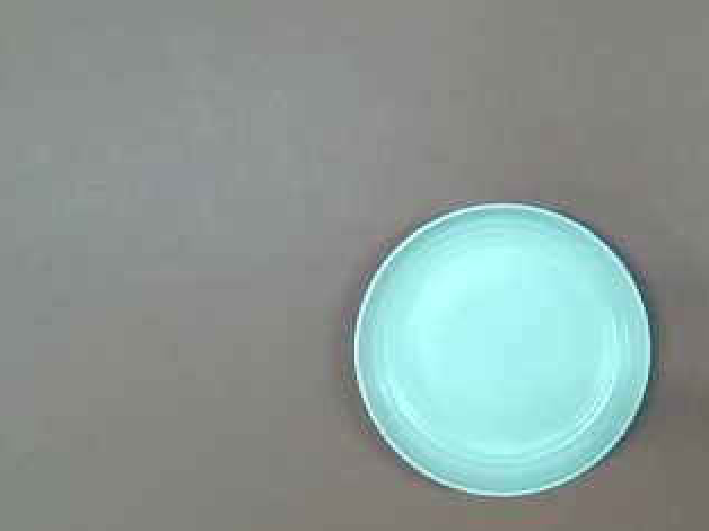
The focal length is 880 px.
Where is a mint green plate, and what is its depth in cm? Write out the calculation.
Position in the image: (504, 353)
Opposite edges: (355, 350), (649, 350)
Span in pixels = 649 - 355 = 294 px
True span ~ 19.8 cm
Distance = focal length * true span / span in pixels = 880 * 19.8 / 294 = 59.3 cm
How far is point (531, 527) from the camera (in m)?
0.631
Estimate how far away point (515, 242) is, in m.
0.602
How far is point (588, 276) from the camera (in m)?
0.603
